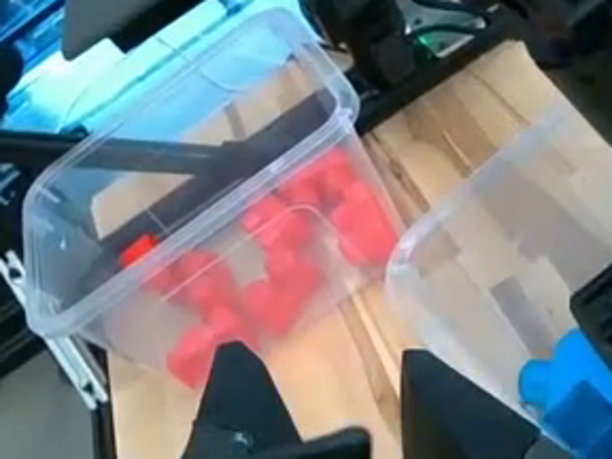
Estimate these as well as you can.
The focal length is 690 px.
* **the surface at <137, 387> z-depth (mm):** 586
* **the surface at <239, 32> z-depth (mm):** 552
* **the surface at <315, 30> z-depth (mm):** 578
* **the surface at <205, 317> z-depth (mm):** 485
